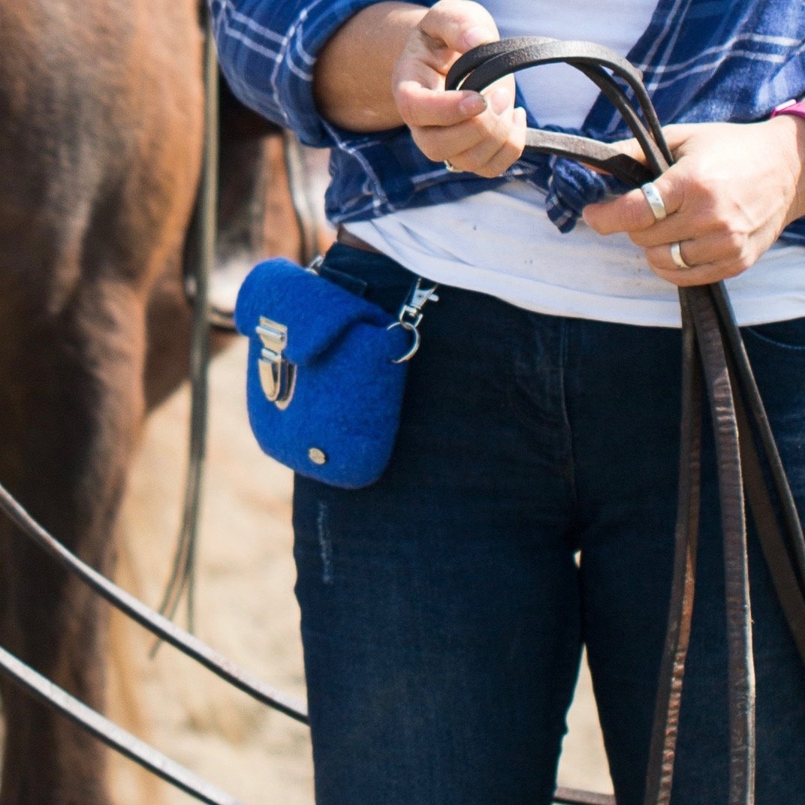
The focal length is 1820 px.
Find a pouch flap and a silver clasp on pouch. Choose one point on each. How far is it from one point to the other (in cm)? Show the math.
Pouch flap: pixel (301, 308), depth ≈ 115.3 cm
Silver clasp on pouch: pixel (275, 364), depth ≈ 118.0 cm
Gap in the image plane ≈ 4.0 cm
Depth gap = 118.0 - 115.3 = 2.7 cm
Total distance = √(gap in the image plane² + depth gap²) = √(4.0² + 2.7²) = 4.8 cm
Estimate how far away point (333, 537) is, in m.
1.15
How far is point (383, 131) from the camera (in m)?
1.11
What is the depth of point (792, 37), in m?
1.06
